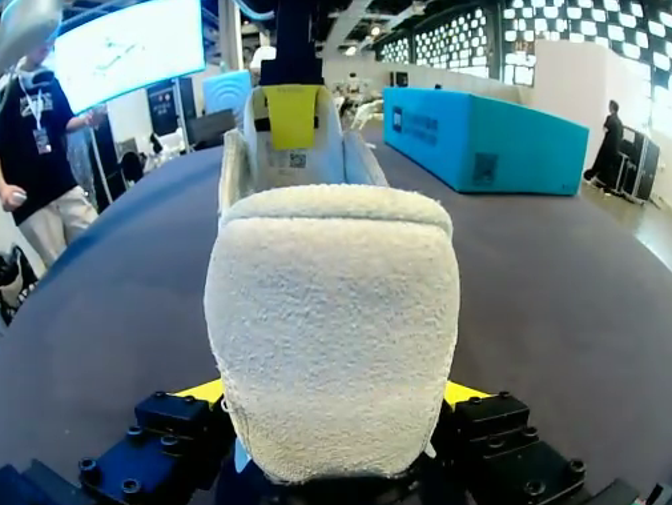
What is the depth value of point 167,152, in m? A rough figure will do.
About 3.11 m from the camera.
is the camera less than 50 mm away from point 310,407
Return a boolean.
False
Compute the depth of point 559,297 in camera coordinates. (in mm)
Point 559,297 sits about 180 mm away.
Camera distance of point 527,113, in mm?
The camera is 296 mm from point 527,113.
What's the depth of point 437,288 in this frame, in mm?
The depth is 66 mm.
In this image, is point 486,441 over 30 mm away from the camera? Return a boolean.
True
